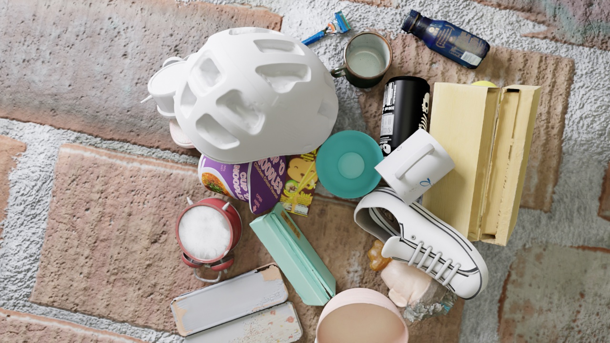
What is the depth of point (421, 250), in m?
0.676
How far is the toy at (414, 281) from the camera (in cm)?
77.5
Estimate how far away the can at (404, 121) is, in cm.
78.6
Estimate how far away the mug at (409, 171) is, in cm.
69.0
